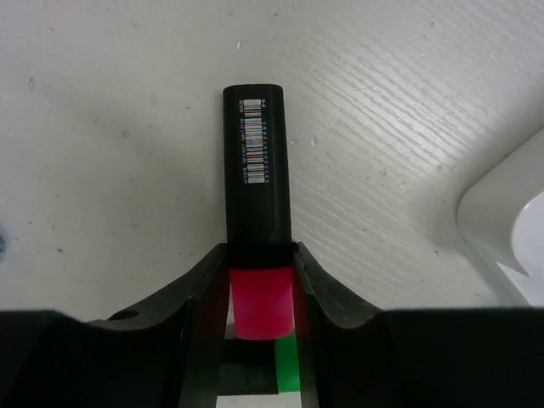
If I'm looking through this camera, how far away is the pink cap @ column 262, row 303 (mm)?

135 millimetres

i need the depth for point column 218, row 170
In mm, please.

147 millimetres

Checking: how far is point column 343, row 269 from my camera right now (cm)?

15.6 centimetres

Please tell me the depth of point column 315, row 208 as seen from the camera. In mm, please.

151 millimetres

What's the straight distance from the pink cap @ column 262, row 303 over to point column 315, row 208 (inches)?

1.9 inches

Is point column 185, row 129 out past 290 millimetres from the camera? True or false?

False

